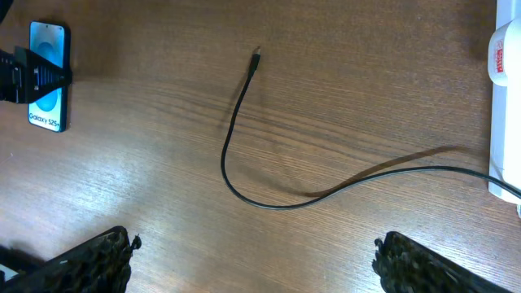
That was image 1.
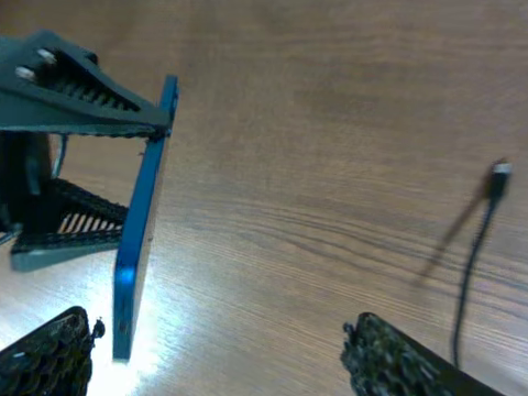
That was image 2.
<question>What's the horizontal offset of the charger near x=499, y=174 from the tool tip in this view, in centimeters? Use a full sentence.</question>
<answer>Centering the tool tip on the charger near x=499, y=174 calls for a sideways translation of 18.7 cm right.</answer>
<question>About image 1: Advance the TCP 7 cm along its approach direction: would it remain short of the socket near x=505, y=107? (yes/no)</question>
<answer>Yes</answer>
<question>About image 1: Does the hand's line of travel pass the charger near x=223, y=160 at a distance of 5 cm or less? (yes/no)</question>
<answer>No</answer>
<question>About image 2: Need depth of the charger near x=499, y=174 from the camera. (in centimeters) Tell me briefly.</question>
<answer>The charger near x=499, y=174 sits 24.2 cm from the camera.</answer>
